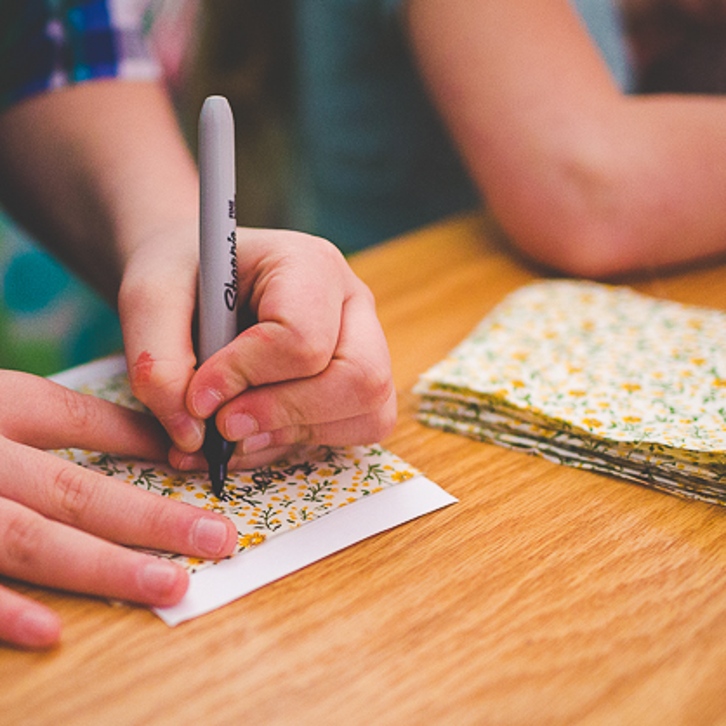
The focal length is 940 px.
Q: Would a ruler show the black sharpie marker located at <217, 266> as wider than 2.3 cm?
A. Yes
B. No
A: B.
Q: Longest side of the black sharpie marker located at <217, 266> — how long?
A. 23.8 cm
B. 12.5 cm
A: B.
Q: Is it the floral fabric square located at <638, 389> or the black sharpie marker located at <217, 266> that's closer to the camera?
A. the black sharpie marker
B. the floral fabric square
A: A.
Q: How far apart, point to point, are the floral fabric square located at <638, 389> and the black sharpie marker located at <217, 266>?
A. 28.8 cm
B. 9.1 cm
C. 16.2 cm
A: C.
